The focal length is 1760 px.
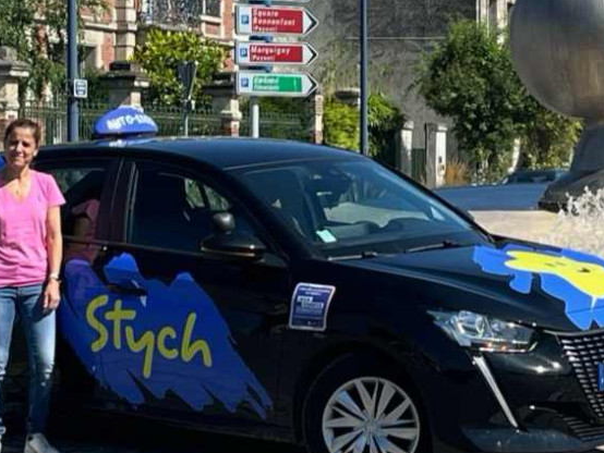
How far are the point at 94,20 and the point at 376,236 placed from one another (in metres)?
37.9

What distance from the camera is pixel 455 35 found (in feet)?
185

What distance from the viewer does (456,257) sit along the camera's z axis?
863cm

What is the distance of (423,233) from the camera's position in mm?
9148

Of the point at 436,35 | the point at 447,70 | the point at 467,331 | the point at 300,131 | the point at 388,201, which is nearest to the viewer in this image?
the point at 467,331

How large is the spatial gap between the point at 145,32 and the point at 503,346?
39.4m

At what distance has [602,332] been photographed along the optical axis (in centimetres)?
818

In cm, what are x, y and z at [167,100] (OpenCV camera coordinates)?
(-312, -292, 4105)

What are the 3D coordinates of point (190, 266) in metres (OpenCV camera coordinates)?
(-0.56, 0.20, 8.93)

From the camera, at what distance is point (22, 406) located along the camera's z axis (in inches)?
405

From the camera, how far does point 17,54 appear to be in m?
34.3

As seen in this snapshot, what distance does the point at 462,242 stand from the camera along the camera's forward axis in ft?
29.8

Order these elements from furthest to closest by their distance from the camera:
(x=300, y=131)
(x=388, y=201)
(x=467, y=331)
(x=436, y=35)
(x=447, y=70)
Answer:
1. (x=436, y=35)
2. (x=447, y=70)
3. (x=300, y=131)
4. (x=388, y=201)
5. (x=467, y=331)

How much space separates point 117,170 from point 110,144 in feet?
1.04

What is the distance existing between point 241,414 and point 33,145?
1.78 m

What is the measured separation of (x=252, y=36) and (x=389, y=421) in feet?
57.2

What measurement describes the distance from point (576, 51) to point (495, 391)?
11.8 meters

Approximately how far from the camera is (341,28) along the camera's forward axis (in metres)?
69.5

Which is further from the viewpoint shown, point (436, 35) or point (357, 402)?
point (436, 35)

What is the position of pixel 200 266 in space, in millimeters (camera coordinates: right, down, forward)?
(-508, 198, 8890)

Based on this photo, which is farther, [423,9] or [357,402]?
[423,9]

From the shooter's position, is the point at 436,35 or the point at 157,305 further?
the point at 436,35

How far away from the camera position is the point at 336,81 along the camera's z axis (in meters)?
61.4
